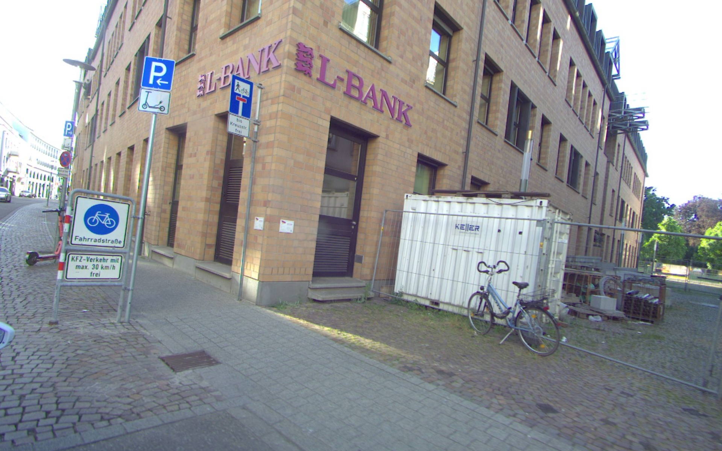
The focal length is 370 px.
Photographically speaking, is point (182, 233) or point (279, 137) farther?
point (182, 233)

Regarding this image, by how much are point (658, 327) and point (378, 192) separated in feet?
25.1

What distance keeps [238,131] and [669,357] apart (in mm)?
8228

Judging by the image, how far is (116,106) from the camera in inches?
761

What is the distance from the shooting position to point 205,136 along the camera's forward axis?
8.45m

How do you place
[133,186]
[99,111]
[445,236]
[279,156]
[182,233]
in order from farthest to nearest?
[99,111]
[133,186]
[182,233]
[445,236]
[279,156]

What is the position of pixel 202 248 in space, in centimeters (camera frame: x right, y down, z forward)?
(-358, 27, 827)

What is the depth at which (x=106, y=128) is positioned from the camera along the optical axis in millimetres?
21626

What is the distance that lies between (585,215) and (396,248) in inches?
793

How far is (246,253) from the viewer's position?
6.74 meters

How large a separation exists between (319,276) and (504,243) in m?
3.75

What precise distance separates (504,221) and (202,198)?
6459 mm

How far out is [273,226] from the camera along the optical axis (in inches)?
255

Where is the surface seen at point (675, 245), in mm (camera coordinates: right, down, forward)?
(54355, 1677, 64463)

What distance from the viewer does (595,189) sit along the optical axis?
26220 mm

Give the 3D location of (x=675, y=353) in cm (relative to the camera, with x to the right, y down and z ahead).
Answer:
(554, 202, 657)

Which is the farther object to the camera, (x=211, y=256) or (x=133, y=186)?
(x=133, y=186)

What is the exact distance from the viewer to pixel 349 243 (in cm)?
843

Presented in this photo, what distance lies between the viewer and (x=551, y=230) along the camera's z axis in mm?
6701

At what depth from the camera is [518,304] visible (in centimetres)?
573

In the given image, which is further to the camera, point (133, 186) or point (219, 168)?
point (133, 186)

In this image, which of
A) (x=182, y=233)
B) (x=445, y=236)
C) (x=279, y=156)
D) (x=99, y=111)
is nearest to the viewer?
(x=279, y=156)

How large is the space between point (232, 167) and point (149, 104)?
3304 millimetres
